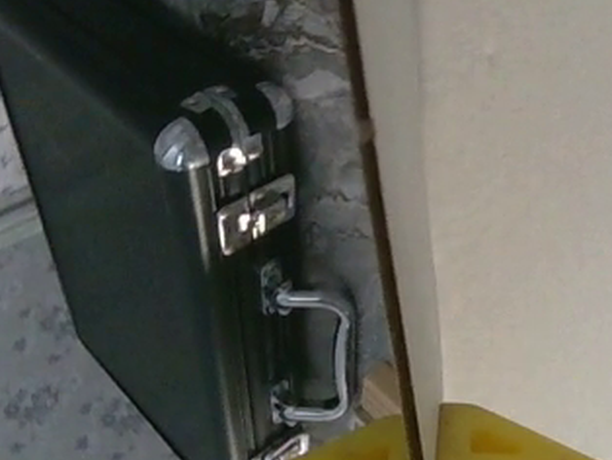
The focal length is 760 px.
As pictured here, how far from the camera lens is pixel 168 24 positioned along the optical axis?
1.242 feet

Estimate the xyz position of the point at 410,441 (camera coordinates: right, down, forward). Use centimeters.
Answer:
(1.1, 2.1, 7.9)

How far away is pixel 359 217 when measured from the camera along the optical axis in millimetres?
346

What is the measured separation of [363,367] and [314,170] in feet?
0.38

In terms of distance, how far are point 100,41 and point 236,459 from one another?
0.24 m

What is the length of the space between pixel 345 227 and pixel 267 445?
0.556 feet

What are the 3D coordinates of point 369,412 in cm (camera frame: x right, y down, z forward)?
(3.4, 9.3, 39.8)

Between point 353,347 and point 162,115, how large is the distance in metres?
0.16

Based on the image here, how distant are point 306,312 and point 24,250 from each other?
1.733ft

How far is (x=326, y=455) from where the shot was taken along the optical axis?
8.2cm

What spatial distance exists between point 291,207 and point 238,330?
0.07 meters

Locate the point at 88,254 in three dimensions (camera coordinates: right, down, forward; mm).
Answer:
(-126, 13, 474)

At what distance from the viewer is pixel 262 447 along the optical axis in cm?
46.2

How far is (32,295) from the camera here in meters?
0.83

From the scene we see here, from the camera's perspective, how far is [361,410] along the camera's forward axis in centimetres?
40.6

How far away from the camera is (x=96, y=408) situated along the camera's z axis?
79.4 centimetres

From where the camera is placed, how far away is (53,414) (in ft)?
2.57

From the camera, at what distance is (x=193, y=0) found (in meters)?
0.37
